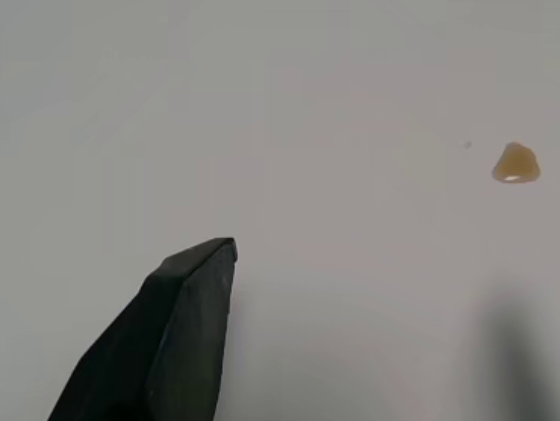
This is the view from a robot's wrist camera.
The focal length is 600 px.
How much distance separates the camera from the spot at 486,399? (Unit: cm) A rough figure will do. 14cm
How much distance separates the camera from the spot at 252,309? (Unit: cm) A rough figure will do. 16cm
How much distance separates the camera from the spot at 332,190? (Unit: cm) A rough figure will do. 18cm
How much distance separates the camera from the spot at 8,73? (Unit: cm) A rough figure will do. 22cm
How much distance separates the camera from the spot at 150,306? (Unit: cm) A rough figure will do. 9cm
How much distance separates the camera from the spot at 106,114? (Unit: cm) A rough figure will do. 21cm
